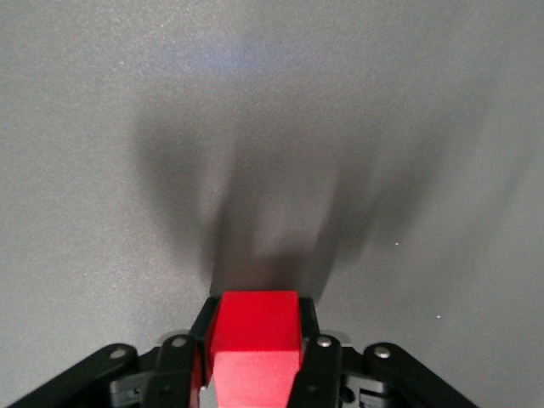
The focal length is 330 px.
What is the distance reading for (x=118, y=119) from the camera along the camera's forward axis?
0.402ft

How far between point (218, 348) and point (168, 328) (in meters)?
0.046

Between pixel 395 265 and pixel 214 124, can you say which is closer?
pixel 214 124

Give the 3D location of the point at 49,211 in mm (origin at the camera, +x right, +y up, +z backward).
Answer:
(-90, -2, -131)

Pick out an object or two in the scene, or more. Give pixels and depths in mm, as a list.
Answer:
- red cube (256,334): 128 mm

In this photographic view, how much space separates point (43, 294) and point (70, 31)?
0.109 m

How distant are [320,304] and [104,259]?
0.101 metres

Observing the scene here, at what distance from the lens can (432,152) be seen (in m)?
0.141

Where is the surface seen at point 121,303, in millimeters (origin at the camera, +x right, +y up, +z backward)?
(-69, -45, -149)

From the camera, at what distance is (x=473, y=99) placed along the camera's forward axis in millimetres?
135

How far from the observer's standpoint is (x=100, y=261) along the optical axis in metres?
0.141

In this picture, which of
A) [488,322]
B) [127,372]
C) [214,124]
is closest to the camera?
[127,372]

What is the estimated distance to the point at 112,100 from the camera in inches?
4.73

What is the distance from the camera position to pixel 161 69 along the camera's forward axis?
0.388 feet

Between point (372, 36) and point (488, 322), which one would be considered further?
point (488, 322)

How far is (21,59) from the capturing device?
4.42 inches

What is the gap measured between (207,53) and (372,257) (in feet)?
0.369

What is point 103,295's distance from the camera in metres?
0.147
